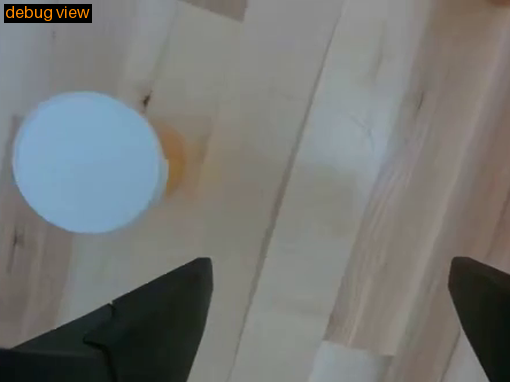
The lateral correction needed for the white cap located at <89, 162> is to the left.
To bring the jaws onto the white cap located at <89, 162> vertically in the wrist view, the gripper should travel 2.8 cm up.
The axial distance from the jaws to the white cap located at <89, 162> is 1.8 cm.
